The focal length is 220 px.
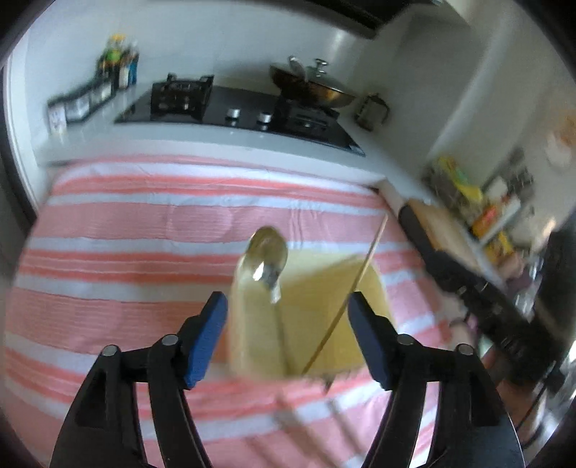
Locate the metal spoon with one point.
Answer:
(268, 259)

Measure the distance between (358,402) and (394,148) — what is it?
92.4cm

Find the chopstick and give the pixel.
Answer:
(354,284)

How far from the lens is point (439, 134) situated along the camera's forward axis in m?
0.602

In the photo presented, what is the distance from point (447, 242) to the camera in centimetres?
46.1

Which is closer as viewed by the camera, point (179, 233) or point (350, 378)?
point (350, 378)

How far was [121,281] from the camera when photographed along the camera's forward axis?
9.82 inches

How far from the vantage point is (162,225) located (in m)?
0.330

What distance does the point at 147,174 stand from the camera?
379mm

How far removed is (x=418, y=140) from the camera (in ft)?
2.305

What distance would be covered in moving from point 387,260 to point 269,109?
23.46 inches

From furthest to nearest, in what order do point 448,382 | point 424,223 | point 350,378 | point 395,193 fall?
point 395,193 → point 424,223 → point 350,378 → point 448,382

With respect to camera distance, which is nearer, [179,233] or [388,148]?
[179,233]

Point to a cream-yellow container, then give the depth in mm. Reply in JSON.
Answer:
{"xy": [324, 309], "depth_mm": 301}

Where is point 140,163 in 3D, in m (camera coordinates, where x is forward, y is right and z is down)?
(0.368, -0.300, -0.155)

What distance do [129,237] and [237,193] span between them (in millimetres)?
225

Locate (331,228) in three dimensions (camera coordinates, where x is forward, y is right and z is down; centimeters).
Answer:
(45.5, 9.4, -2.0)

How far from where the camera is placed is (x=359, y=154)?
2.131ft

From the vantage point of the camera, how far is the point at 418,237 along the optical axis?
48.6 centimetres

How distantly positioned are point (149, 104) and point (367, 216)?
718 millimetres
